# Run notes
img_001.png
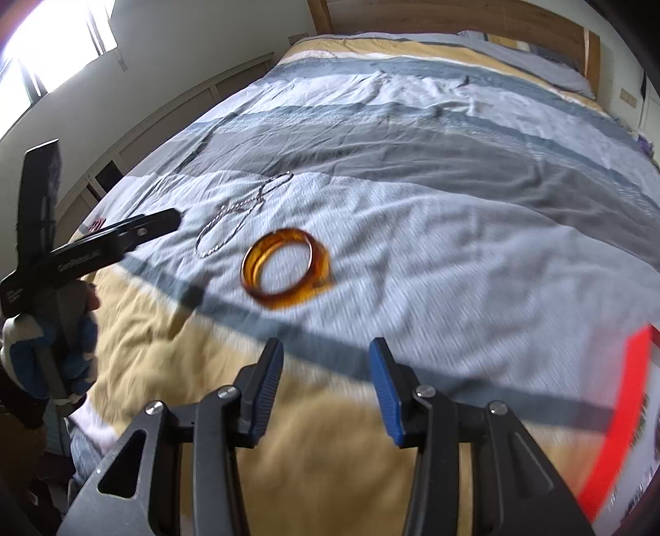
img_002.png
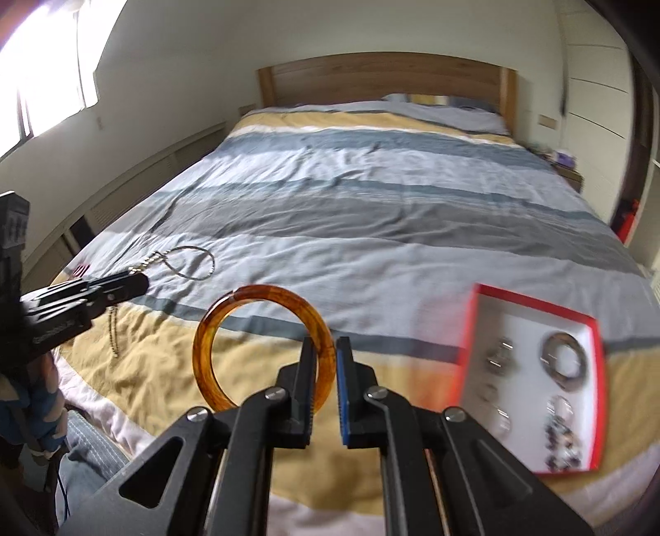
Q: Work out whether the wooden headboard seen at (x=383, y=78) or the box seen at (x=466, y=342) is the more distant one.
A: the wooden headboard
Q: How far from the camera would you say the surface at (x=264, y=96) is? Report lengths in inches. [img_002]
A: about 60.2 inches
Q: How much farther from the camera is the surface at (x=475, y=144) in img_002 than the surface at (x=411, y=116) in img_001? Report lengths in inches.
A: 20.9 inches
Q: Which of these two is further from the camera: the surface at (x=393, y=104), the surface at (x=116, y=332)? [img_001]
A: the surface at (x=393, y=104)
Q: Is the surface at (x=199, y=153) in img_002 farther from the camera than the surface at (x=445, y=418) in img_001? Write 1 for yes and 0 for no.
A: 1
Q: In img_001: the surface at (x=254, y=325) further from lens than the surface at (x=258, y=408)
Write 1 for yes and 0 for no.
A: 1
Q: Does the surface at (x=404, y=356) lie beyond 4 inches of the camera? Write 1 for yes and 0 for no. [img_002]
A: 1
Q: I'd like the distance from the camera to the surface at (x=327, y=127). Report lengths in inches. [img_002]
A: about 45.7 inches
